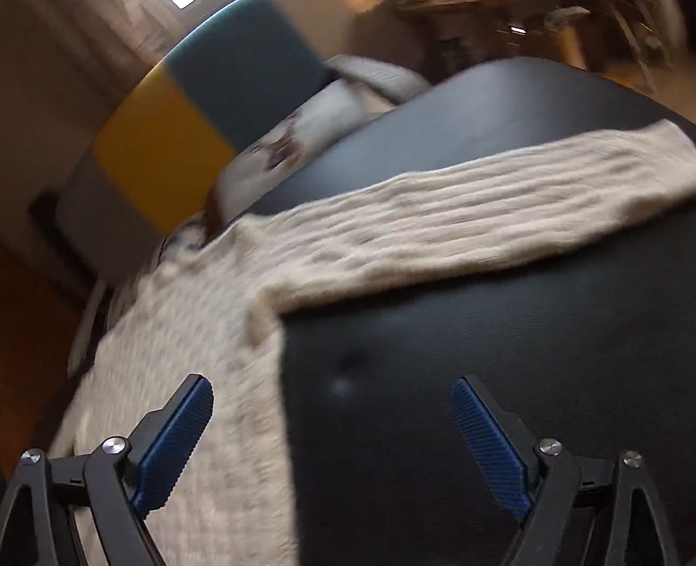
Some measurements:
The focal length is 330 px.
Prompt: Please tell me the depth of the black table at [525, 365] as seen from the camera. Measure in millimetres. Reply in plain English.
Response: The estimated depth of the black table at [525, 365] from the camera is 167 millimetres.

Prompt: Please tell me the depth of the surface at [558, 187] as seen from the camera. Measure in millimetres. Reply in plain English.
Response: The estimated depth of the surface at [558, 187] from the camera is 205 millimetres.

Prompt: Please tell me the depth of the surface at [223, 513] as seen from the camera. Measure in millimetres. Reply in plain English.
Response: The estimated depth of the surface at [223, 513] from the camera is 193 millimetres.

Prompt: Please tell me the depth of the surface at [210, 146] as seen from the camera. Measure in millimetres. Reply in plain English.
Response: The estimated depth of the surface at [210, 146] from the camera is 885 millimetres.

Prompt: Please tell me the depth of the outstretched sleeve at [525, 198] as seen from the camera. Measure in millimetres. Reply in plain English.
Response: The estimated depth of the outstretched sleeve at [525, 198] from the camera is 217 millimetres.

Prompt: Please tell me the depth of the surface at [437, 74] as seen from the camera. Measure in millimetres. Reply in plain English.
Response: The estimated depth of the surface at [437, 74] from the camera is 1117 millimetres.

